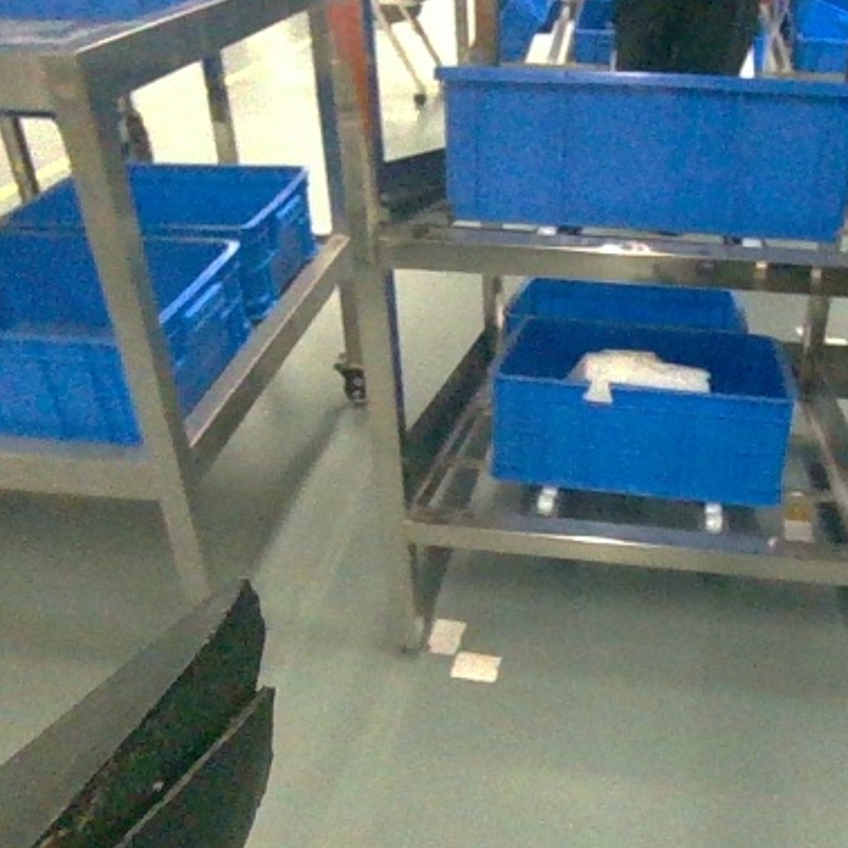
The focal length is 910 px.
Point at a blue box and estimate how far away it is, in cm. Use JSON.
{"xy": [723, 155], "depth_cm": 100.0}
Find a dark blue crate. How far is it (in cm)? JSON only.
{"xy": [658, 443], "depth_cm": 126.4}
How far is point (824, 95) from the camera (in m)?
0.956
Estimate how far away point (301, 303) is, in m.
1.562
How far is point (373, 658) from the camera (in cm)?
138.8
